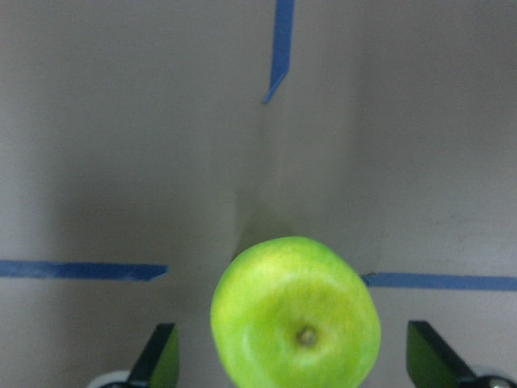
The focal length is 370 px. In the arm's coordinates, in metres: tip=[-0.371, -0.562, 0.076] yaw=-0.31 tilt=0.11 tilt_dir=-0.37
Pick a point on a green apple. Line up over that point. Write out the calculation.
Green apple: at (295, 323)
Going straight down, the gripper lands at: (286, 320)
Gap right in the image ~ 0.004 m
Gap up in the image ~ -0.003 m
Image right, in the arm's axes = (cos(yaw), sin(yaw)) = (cos(-0.31), sin(-0.31)) = (0.952, -0.305)
Image up, in the arm's axes = (-sin(yaw), cos(yaw)) = (0.305, 0.952)
Move = gap right * image right + gap up * image up = 0.004 * (0.952, -0.305) + (-0.003) * (0.305, 0.952) = (0.003, -0.004) m
Goal = tip + move = (-0.371, -0.562) + (0.003, -0.004) = (-0.368, -0.566) m
Distance to move = sqrt(0.003**2 + (-0.004)**2) = 0.005 m
Lined up already (within 0.02 m)? 0.005 < 0.02, so yes
